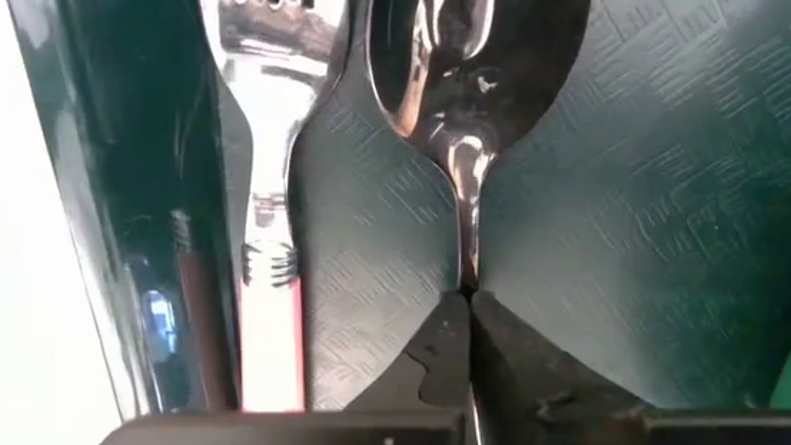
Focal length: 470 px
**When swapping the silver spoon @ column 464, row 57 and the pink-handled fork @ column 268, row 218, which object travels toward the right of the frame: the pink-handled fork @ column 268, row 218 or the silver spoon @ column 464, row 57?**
The pink-handled fork

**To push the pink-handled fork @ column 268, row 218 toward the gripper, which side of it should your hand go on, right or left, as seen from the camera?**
Left

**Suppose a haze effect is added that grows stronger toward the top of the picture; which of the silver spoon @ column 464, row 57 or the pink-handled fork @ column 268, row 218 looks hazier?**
The silver spoon

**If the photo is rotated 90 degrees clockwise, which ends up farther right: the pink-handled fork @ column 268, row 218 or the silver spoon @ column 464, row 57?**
The silver spoon

